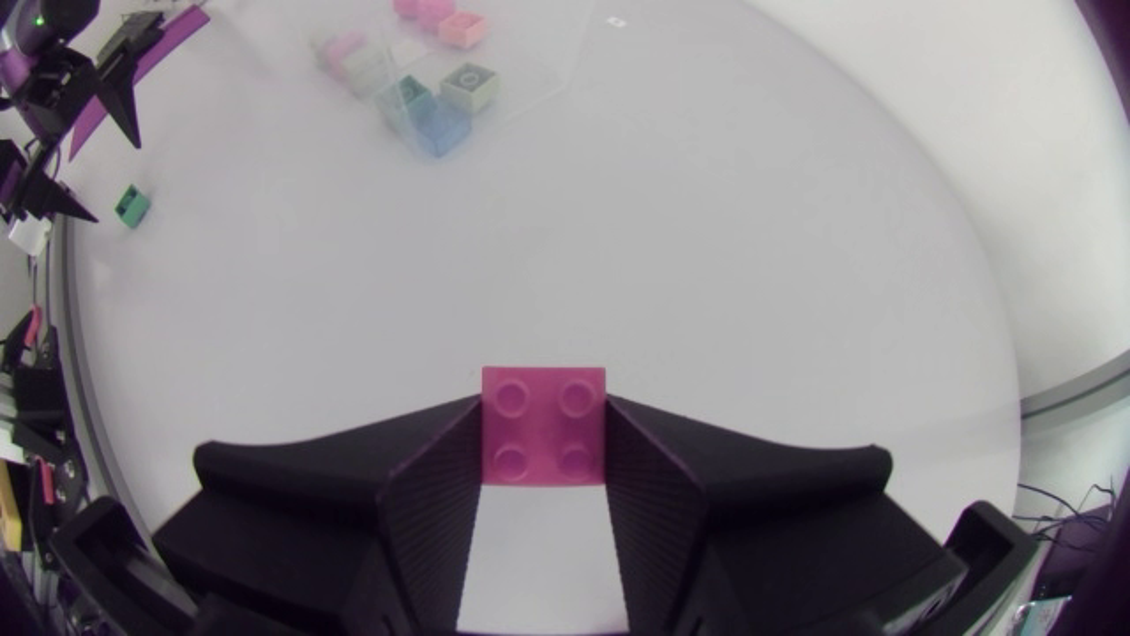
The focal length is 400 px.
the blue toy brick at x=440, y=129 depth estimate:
9 in.
